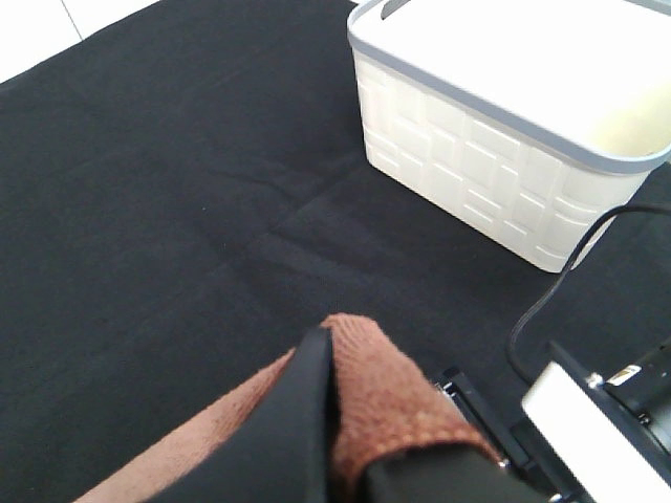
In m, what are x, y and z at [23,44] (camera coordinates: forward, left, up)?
(0.872, 0.518, 0.308)

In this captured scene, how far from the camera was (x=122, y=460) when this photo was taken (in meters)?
0.517

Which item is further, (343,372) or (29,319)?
(29,319)

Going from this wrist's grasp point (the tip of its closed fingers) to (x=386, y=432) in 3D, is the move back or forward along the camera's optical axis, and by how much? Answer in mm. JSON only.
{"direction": "back", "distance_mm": 46}

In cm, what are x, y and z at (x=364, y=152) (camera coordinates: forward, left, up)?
(71.4, -4.3, 10.5)

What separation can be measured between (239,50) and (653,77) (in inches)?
23.88

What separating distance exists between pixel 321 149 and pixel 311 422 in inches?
26.09

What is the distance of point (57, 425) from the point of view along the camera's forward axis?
0.541 meters

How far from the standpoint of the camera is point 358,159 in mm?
707

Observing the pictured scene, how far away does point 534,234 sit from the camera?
547 mm

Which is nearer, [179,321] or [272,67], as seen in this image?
[179,321]

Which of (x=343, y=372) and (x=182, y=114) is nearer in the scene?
(x=343, y=372)

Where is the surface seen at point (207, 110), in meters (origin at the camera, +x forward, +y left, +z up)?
(0.793, 0.193, 0.181)

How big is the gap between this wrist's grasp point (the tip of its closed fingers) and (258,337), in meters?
0.468

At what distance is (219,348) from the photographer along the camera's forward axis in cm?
57.2

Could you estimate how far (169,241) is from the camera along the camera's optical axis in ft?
2.163

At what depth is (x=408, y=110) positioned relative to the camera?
0.552 m

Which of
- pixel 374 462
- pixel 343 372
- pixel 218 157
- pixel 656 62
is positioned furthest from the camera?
pixel 218 157

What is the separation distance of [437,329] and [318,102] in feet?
1.304

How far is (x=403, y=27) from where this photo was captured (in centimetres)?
60.4

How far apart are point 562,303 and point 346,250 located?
24.6 centimetres

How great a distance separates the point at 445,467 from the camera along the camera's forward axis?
6.6cm

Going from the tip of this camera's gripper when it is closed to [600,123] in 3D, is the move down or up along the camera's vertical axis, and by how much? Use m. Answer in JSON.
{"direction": "up", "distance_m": 0.146}

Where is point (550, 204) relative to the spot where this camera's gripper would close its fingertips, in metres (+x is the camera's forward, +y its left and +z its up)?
(0.377, -0.208, 0.054)

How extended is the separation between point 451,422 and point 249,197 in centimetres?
62.9

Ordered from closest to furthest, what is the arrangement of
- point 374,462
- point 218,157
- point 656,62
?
point 374,462 < point 656,62 < point 218,157

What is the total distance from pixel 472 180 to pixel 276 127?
1.063 feet
